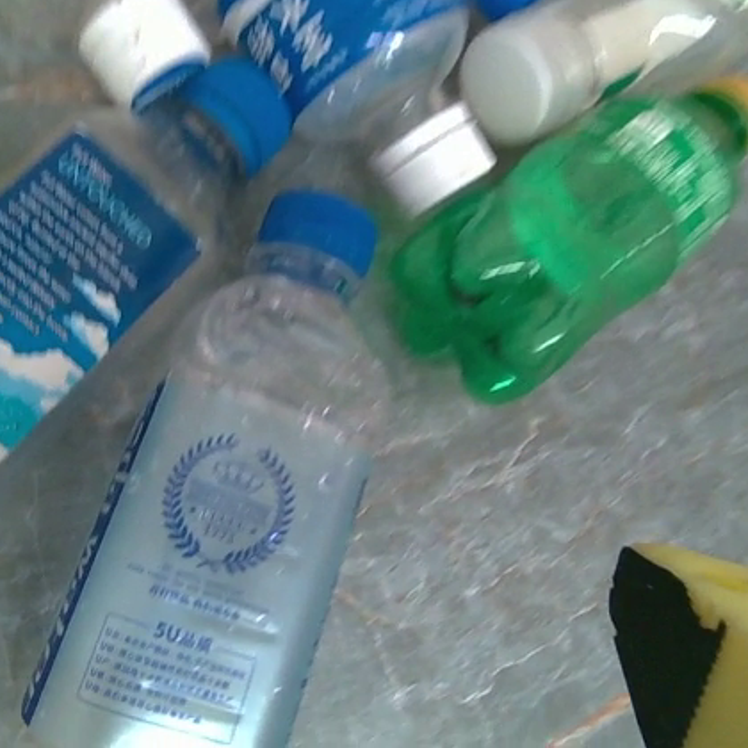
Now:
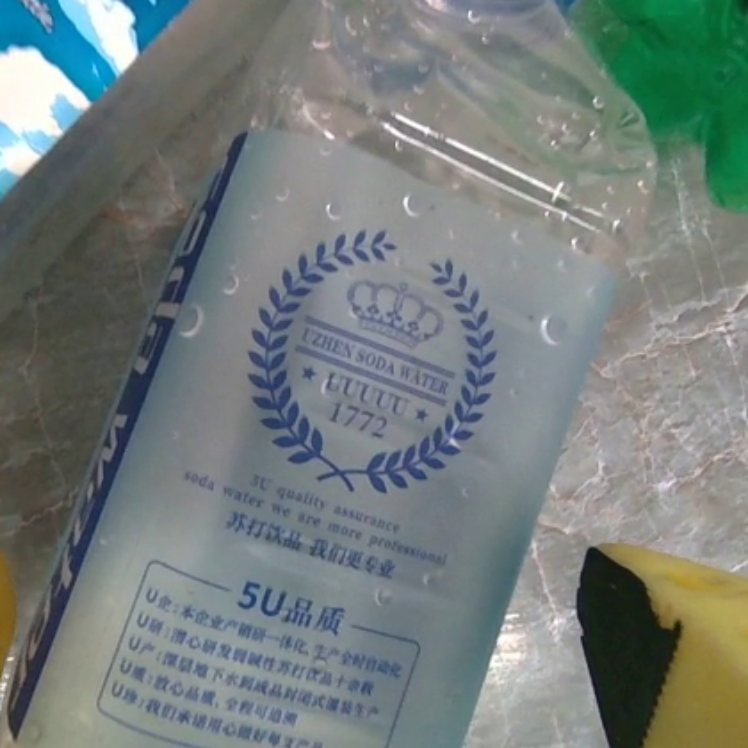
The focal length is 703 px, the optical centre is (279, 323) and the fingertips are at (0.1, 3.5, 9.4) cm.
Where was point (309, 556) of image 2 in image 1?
[192, 608]
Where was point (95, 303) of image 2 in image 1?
[76, 472]
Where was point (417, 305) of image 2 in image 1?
[251, 472]
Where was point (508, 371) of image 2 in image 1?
[303, 506]
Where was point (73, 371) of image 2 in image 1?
[61, 514]
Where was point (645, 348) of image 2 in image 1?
[450, 493]
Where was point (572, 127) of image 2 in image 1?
[338, 374]
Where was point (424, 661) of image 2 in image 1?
[259, 669]
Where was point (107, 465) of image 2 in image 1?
[85, 567]
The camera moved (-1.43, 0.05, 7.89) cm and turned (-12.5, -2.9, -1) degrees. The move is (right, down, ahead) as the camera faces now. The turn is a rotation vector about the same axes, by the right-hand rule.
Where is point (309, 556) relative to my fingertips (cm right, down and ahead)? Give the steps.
In image 1: (192, 608)
Lens distortion: small
Without the rotation = (192, 608) rotated by (12.5, 2.9, 1) degrees = (229, 439)
Shift in y = 439 - 556 = -117 px
Pixels from centre = 439 - 323 = 116 px
Depth = (focal length × move down - pixels from centre × move ahead) / shift = (703 × 0.05 - 116 × 7.89) / (-117) = (35.15 - 915.24) / (-117) = -880.09 / (-117) = 7.5 cm
Right of the camera = (x - centre x) × depth / focal length = (309 - 279) × 7.5 / 703 = 0.3 cm
Down from the camera = (y - centre y) × depth / focal length = (556 - 323) × 7.5 / 703 = 2.5 cm
From the fingertips = (right, down, depth) - fingertips = (0.3, 2.5, 7.5) - (0.1, 3.5, 9.4) = (0.2, -1.0, -1.9) cm
Between the fingers? maybe
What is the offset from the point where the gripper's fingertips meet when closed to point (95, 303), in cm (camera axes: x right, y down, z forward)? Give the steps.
In image 1: (76, 472)
Lens distortion: small
Without the rotation = (76, 472) rotated by (12.5, 2.9, 1) degrees = (117, 312)
Shift in x = 117 - 95 = 22 px
Pixels from centre = 117 - 279 = -162 px
Depth = (focal length × move right - pixels from centre × move ahead) / shift = (703 × (-1.43) - (-162) × 7.89) / 22 = (-1005.29 - (-1278.18)) / 22 = 272.89 / 22 = 12.4 cm
Right of the camera = (x - centre x) × depth / focal length = (95 - 279) × 12.4 / 703 = -3.2 cm
Down from the camera = (y - centre y) × depth / focal length = (303 - 323) × 12.4 / 703 = -0.4 cm
From the fingertips = (right, down, depth) - fingertips = (-3.2, -0.4, 12.4) - (0.1, 3.5, 9.4) = (-3.3, -3.9, 3.0) cm
Between the fingers? no
